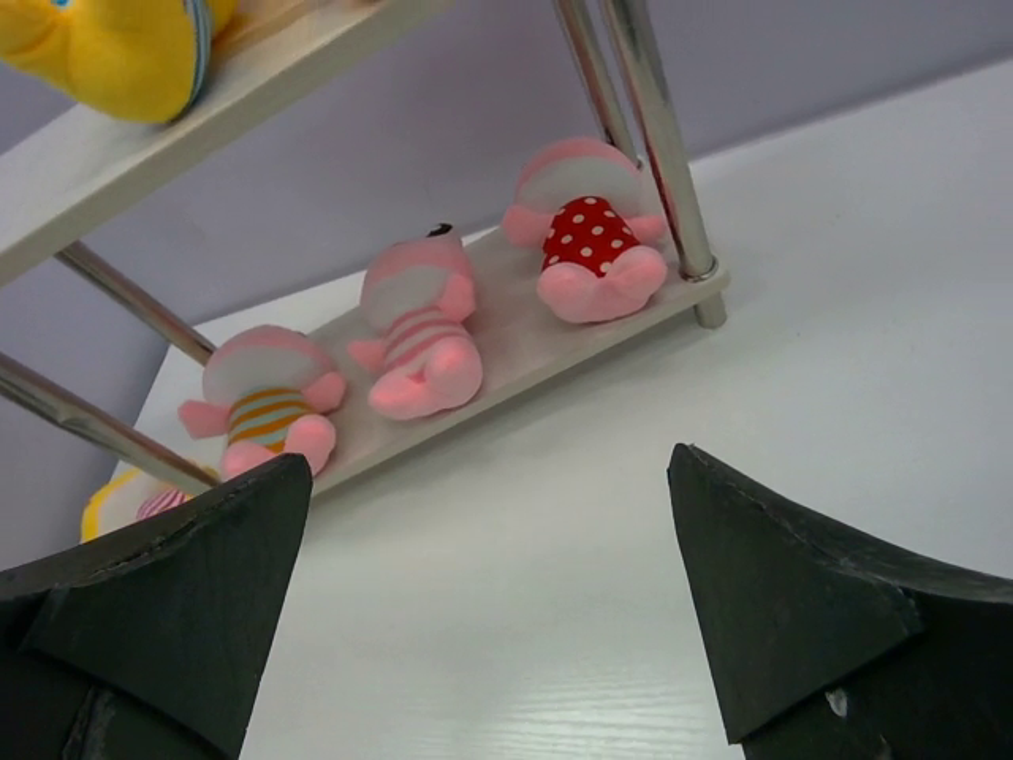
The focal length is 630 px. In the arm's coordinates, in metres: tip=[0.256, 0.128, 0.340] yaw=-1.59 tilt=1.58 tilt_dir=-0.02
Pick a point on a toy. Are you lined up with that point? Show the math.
Toy: at (578, 198)
Going straight down, the gripper lands at: (737, 728)
Offset right in the picture ≈ -0.014 m
Offset up in the picture ≈ 0.350 m
Picture right, in the arm's axes = (cos(yaw), sin(yaw)) = (cos(-1.59), sin(-1.59)) = (-0.019, -1.000)
Picture up, in the arm's axes = (-sin(yaw), cos(yaw)) = (1.000, -0.019)
Move = offset right · picture right + offset up · picture up = -0.014 · (-0.019, -1.000) + 0.350 · (1.000, -0.019) = (0.350, 0.007) m
Target = tip + move = (0.256, 0.128) + (0.350, 0.007) = (0.606, 0.135) m
Distance to move = √(0.350² + 0.007²) = 0.350 m
Lined up (within 0.02 m)? 0.350 ≥ 0.02, so no
